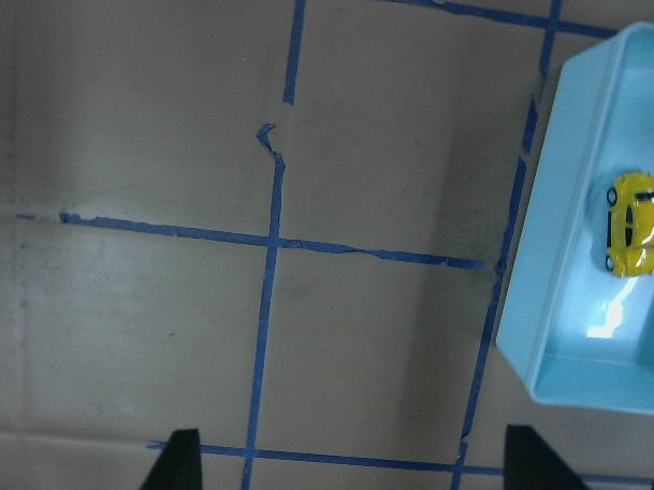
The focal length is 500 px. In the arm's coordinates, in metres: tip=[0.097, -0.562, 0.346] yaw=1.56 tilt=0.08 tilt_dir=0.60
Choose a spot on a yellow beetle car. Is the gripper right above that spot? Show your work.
Yellow beetle car: at (630, 193)
Where the gripper would land: (309, 261)
Offset right in the image ≈ 0.305 m
Offset up in the image ≈ 0.064 m
Image right, in the arm's axes = (cos(yaw), sin(yaw)) = (cos(1.56), sin(1.56)) = (0.011, 1.000)
Image up, in the arm's axes = (-sin(yaw), cos(yaw)) = (-1.000, 0.011)
Move = offset right * image right + offset up * image up = 0.305 * (0.011, 1.000) + 0.064 * (-1.000, 0.011) = (-0.061, 0.306) m
Target = tip + move = (0.097, -0.562) + (-0.061, 0.306) = (0.036, -0.256) m
Length of the move = sqrt((-0.061)^2 + 0.306^2) = 0.312 m
Lined up (within 0.02 m)? 0.312 >= 0.02, so no
